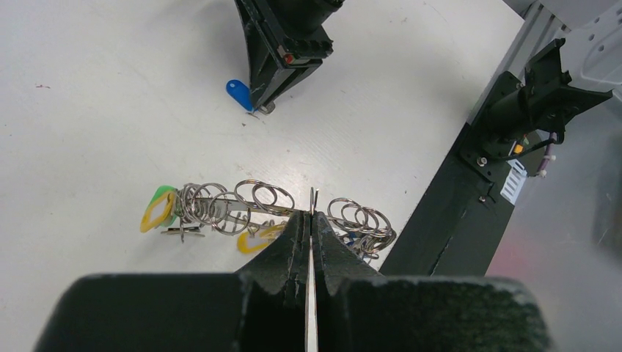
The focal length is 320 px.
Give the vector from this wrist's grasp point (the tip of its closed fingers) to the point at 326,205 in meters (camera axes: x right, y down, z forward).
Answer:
(0.014, 0.013, 0.230)

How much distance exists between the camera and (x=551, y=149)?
0.51 metres

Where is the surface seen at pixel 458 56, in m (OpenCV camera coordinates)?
(0.224, -0.192, 0.494)

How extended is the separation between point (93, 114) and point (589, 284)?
2.282 ft

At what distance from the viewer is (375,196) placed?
399 millimetres

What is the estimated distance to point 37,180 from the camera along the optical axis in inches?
12.14

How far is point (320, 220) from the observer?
126 millimetres

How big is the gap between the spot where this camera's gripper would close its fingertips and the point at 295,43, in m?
0.20

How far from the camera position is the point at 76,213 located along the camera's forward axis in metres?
0.31

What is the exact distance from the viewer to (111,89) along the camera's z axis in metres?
0.35

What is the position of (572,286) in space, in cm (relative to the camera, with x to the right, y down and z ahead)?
(37.4, 15.6, 45.7)

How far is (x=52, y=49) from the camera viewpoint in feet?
1.12

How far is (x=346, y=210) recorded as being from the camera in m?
0.38

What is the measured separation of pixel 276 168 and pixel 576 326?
47.1 centimetres

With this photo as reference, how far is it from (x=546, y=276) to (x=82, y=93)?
0.64 m

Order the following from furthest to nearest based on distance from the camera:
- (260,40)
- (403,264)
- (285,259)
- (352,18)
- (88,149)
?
(352,18) → (403,264) → (88,149) → (260,40) → (285,259)

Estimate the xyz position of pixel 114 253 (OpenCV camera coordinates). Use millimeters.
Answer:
(-198, 73, 311)

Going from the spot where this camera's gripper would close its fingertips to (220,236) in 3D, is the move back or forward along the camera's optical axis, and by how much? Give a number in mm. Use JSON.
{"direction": "forward", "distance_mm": 193}

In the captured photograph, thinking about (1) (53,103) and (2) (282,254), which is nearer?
(2) (282,254)

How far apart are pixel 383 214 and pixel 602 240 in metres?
0.39

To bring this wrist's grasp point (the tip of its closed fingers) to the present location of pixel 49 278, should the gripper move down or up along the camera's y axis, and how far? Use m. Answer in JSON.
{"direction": "down", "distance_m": 0.073}

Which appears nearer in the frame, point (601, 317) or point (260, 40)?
point (260, 40)

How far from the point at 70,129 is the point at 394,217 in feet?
1.23

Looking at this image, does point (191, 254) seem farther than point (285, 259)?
Yes

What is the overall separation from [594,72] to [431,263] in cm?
26.9

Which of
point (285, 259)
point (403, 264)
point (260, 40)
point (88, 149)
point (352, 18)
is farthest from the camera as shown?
point (352, 18)

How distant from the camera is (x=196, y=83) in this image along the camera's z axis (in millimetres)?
380
